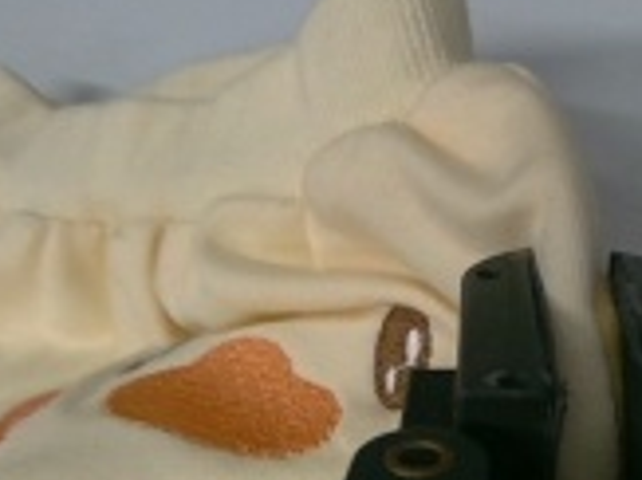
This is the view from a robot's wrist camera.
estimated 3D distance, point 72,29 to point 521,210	0.216 m.
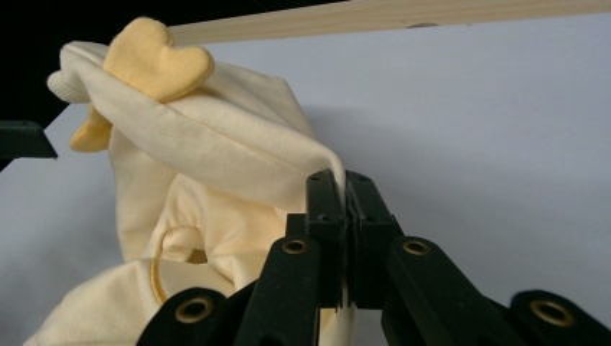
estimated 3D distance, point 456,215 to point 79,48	0.209 m.
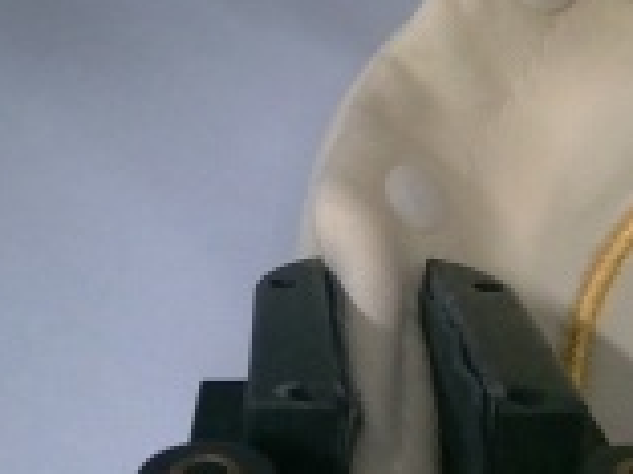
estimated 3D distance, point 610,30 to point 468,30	0.018 m.
